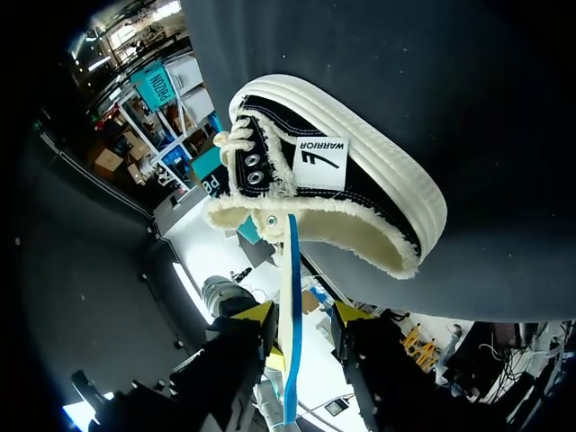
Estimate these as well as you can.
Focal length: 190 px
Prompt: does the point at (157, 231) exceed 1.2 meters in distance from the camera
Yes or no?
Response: Yes

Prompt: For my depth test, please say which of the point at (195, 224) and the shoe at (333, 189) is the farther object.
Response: The point at (195, 224), by depth.

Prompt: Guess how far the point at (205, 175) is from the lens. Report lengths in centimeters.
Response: Depth: 43.5 centimeters.

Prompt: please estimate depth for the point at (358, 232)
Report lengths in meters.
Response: About 0.147 meters.

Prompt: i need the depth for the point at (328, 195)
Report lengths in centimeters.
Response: The depth is 11.3 centimeters.

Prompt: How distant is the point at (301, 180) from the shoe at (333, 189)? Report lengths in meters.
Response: About 0.021 meters.

